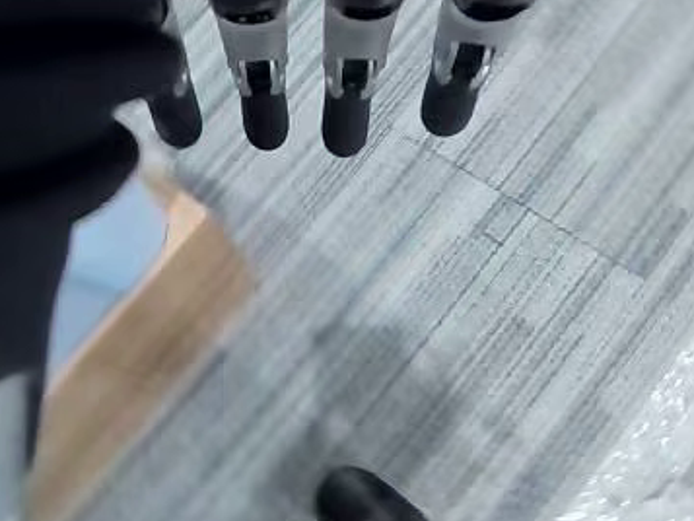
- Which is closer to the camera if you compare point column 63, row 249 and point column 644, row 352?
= point column 63, row 249
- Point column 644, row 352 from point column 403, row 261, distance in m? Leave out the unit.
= 0.214
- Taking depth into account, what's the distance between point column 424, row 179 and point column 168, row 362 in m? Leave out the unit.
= 0.309
